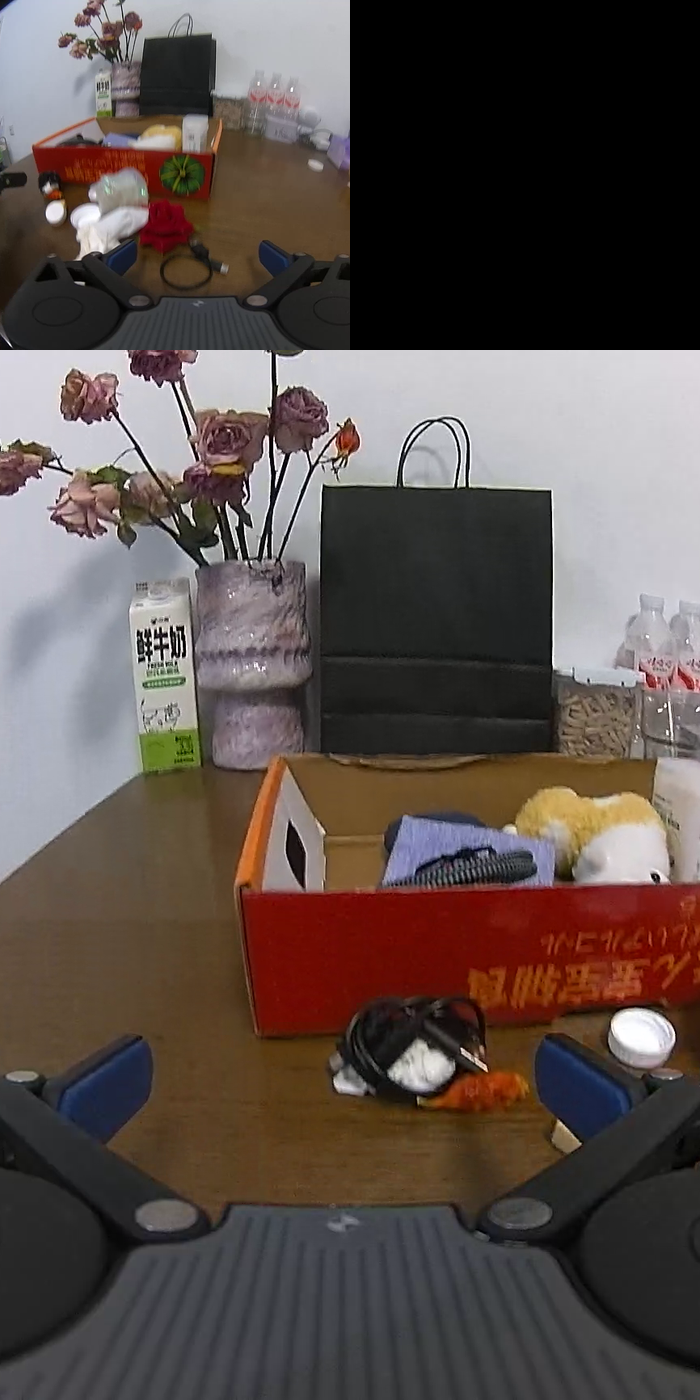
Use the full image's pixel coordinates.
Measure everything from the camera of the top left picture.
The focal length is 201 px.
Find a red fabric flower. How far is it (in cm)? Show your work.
Location: (166, 226)
Endpoints: (158, 252), (177, 204)
Size in the image = sqrt((177 - 158)**2 + (252 - 204)**2) = 52 px
Actual size ~ 5.2 cm
Distance from the camera = focal length * actual size / size in the image = 201 * 5.2 / 52 = 20.1 cm
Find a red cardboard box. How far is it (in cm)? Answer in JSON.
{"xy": [123, 164], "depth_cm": 26.1}
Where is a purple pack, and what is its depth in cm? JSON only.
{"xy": [344, 150], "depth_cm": 41.3}
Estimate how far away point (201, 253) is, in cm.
19.1
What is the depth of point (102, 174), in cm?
27.6
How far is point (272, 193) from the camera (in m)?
0.310
